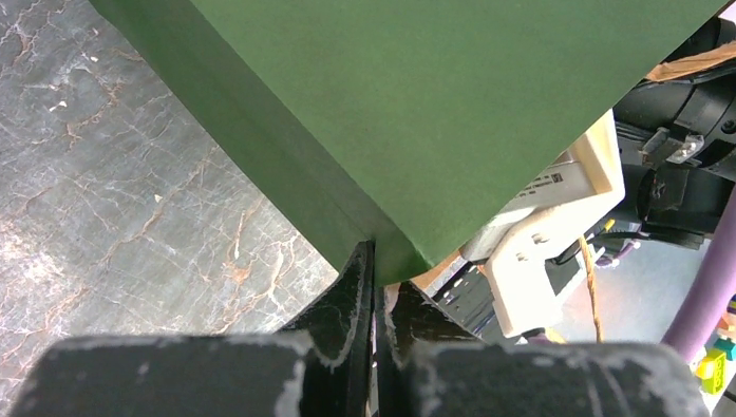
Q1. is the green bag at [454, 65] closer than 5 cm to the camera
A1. no

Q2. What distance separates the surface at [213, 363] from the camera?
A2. Looks like 3.3 cm.

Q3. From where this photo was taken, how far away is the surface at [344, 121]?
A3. Approximately 9.5 cm.

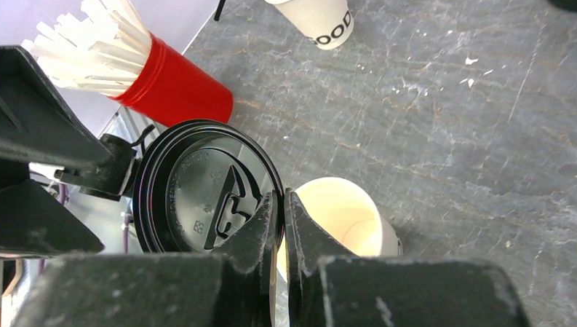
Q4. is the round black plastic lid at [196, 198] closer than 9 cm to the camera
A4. no

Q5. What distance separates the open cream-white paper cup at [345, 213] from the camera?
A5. Looks like 29.4 cm.

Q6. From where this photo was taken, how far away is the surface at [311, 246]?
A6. Approximately 8.3 cm.

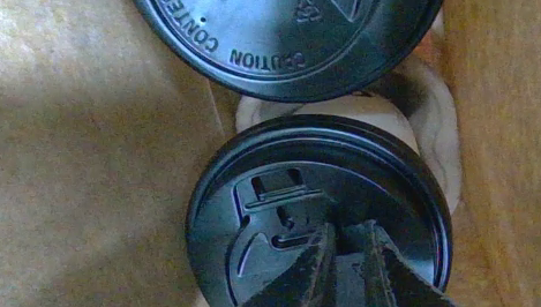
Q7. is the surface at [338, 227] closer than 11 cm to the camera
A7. no

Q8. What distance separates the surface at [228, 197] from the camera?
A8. Looks like 15.9 cm.

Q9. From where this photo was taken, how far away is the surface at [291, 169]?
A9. Approximately 15.1 cm.

